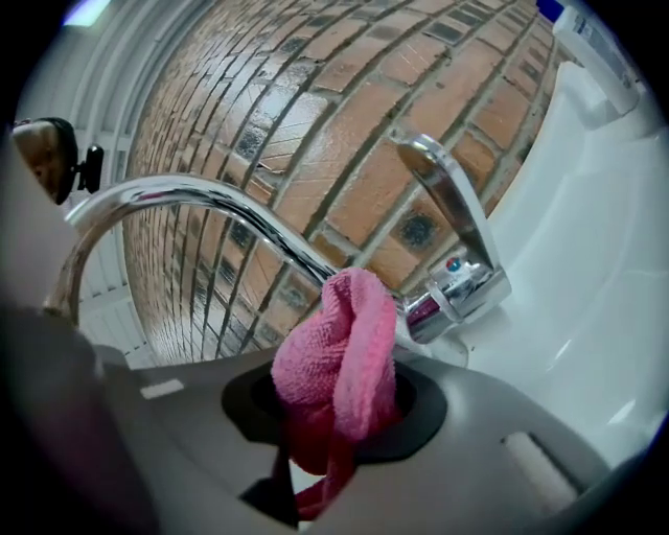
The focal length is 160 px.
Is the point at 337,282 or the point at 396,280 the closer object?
the point at 337,282

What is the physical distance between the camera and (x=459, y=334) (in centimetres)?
9.9

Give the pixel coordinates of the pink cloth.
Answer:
(340, 350)

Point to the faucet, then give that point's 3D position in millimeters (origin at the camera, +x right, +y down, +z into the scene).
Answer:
(212, 192), at (-86, -51, 88)

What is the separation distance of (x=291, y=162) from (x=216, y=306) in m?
0.304

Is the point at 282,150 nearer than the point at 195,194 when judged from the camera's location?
No

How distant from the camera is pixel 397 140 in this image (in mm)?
125

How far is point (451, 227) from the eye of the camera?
0.434 ft

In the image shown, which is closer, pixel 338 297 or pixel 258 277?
pixel 338 297

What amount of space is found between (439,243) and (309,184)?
0.150 m

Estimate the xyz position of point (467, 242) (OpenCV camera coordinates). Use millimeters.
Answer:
(67, -12, 67)

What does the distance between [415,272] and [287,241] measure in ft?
0.418

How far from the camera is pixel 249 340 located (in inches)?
10.57

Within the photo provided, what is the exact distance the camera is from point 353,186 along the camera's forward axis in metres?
0.151

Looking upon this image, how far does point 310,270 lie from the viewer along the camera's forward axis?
0.334 ft

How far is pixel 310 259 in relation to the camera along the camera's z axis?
10.1 cm

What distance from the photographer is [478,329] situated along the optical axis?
96 millimetres

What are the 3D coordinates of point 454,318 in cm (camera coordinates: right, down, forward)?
(6.2, 2.8, 7.1)

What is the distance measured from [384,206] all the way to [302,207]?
89 millimetres
